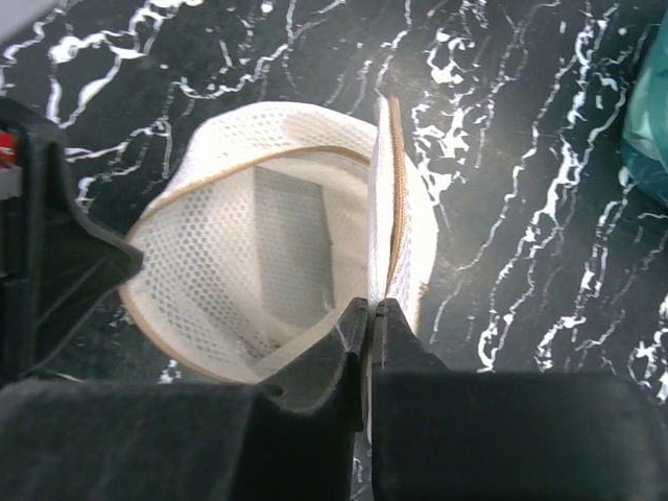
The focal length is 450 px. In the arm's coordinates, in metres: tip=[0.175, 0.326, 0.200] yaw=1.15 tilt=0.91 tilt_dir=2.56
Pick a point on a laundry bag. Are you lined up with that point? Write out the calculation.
Laundry bag: at (286, 229)
Where the gripper would land if lowered vertically: (331, 285)
Gap right in the picture ≈ -0.031 m
Gap up in the picture ≈ 0.039 m
Picture right, in the arm's axes = (cos(yaw), sin(yaw)) = (cos(1.15), sin(1.15)) = (0.408, 0.913)
Picture up, in the arm's axes = (-sin(yaw), cos(yaw)) = (-0.913, 0.408)
Move = gap right * picture right + gap up * picture up = -0.031 * (0.408, 0.913) + 0.039 * (-0.913, 0.408) = (-0.048, -0.012) m
Target = tip + move = (0.175, 0.326) + (-0.048, -0.012) = (0.127, 0.314) m
Length of the move = sqrt((-0.048)^2 + (-0.012)^2) = 0.049 m
Lined up (within 0.02 m)? 0.049 >= 0.02, so no
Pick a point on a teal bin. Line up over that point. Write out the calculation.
Teal bin: at (658, 151)
Where the gripper would land if lowered vertically: (331, 285)
Gap right in the picture ≈ 0.220 m
Gap up in the picture ≈ 0.092 m
Picture right, in the arm's axes = (cos(yaw), sin(yaw)) = (cos(1.15), sin(1.15)) = (0.408, 0.913)
Picture up, in the arm's axes = (-sin(yaw), cos(yaw)) = (-0.913, 0.408)
Move = gap right * picture right + gap up * picture up = 0.220 * (0.408, 0.913) + 0.092 * (-0.913, 0.408) = (0.006, 0.238) m
Target = tip + move = (0.175, 0.326) + (0.006, 0.238) = (0.181, 0.564) m
Length of the move = sqrt(0.006^2 + 0.238^2) = 0.238 m
Already lined up (within 0.02 m)? 0.238 >= 0.02, so no
